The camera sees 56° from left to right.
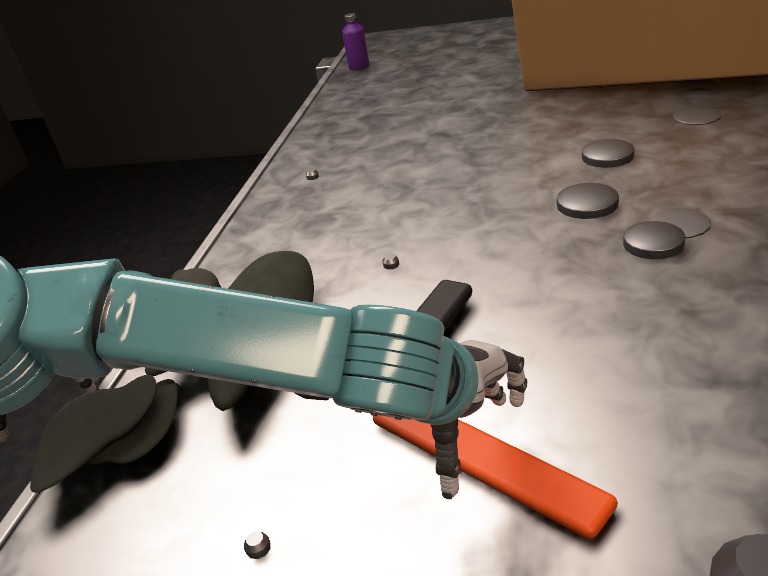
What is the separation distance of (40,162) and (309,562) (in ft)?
13.52

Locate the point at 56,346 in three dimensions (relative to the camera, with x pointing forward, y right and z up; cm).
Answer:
(45.5, -20.6, -3.7)

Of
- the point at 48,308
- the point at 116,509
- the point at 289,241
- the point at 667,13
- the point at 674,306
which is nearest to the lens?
the point at 48,308

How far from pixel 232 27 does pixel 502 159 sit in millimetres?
2512

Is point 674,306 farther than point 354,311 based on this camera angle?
Yes

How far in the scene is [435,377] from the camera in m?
0.48

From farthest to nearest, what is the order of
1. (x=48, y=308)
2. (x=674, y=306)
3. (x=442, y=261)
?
(x=442, y=261) → (x=674, y=306) → (x=48, y=308)

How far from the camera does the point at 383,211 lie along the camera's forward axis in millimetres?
1170

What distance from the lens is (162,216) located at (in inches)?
129.91

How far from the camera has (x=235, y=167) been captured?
364.1 centimetres

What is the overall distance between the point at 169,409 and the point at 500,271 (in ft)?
1.50

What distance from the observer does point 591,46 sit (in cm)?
139.0

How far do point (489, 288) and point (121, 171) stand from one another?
3336 millimetres

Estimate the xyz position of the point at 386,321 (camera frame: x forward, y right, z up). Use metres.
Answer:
(0.457, 0.002, -0.021)

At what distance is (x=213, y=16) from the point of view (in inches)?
132.44

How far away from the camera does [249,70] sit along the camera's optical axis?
11.435ft

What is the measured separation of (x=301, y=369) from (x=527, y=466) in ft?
1.01

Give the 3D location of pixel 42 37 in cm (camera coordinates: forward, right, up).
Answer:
(357.9, -168.8, 123.8)

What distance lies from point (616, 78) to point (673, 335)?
2.492ft

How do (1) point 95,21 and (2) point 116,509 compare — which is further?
(1) point 95,21

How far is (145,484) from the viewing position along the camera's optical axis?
75.3 cm

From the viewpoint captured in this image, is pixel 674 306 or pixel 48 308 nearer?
pixel 48 308

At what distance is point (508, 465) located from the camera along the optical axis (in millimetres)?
677
